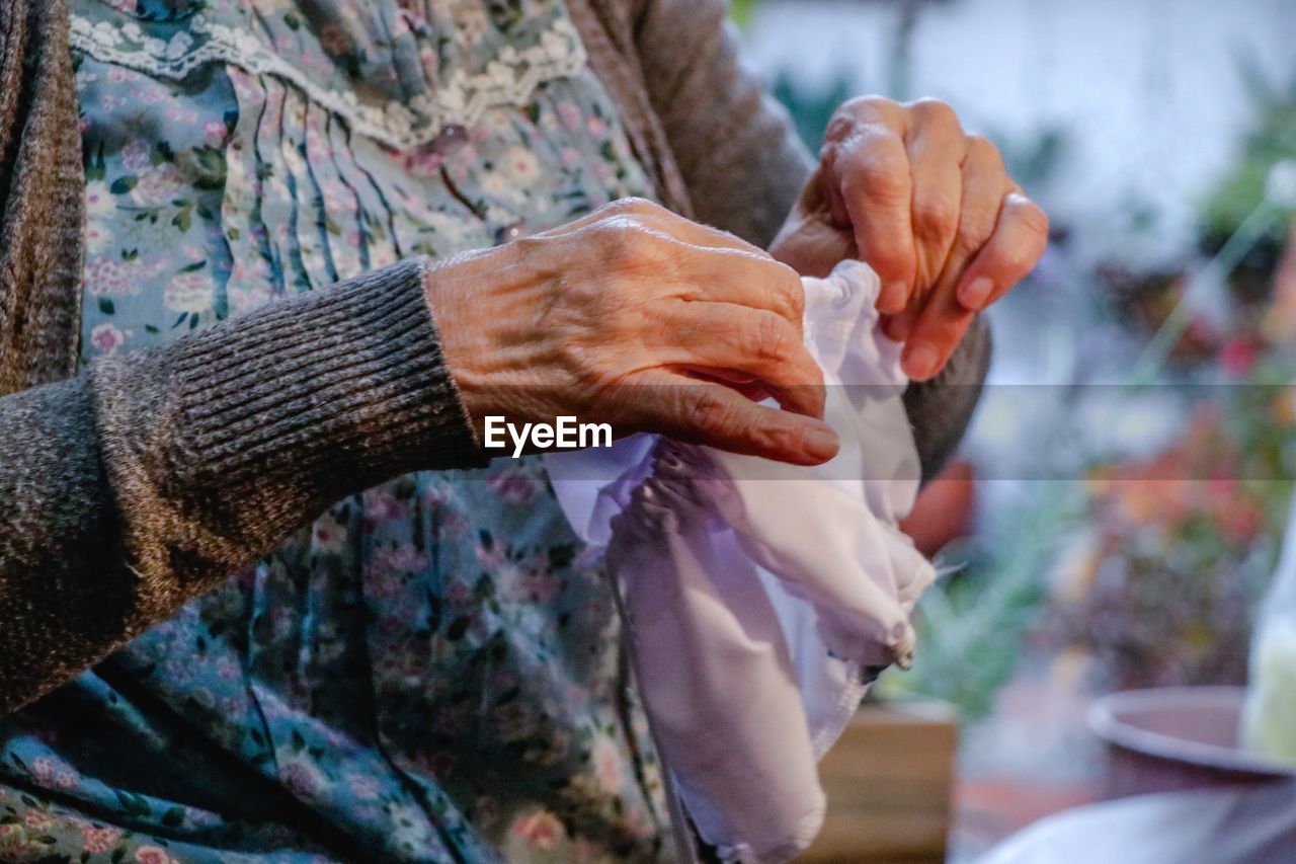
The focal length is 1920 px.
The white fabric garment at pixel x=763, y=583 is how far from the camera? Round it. 69 cm
